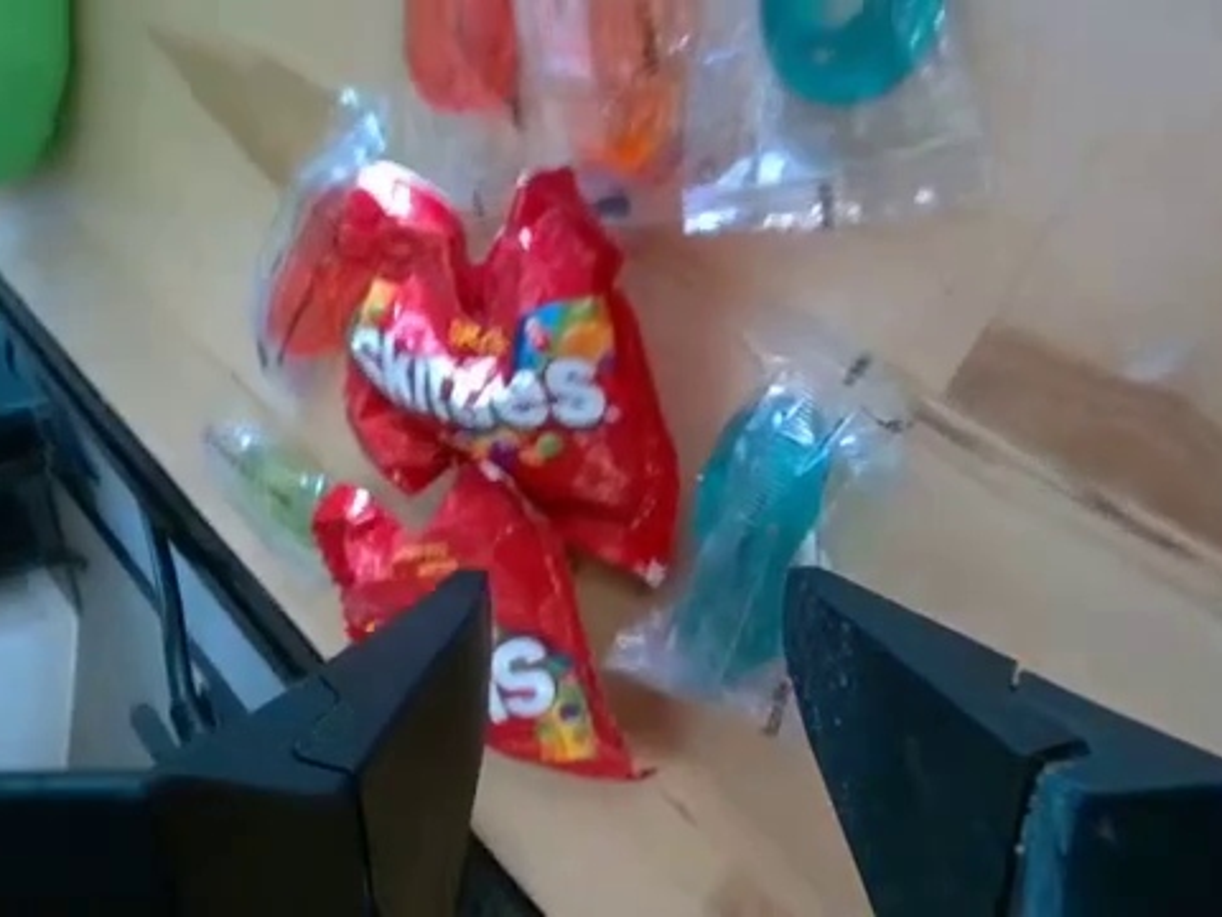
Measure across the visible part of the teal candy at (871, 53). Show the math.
Actual size ≈ 2.2 cm
Edges: (770, 53), (930, 53)
Size in the image = 930 − 770 = 160 px
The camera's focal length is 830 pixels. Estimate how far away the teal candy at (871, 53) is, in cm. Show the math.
Distance from the camera = focal length × actual size / size in the image = 830 × 2.2 / 160 = 11.4 cm
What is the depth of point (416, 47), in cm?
16.0
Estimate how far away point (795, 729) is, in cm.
13.5
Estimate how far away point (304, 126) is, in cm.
19.4
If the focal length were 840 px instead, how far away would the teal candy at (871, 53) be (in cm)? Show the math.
Distance from the camera = focal length × actual size / size in the image = 840 × 2.2 / 160 = 11.6 cm
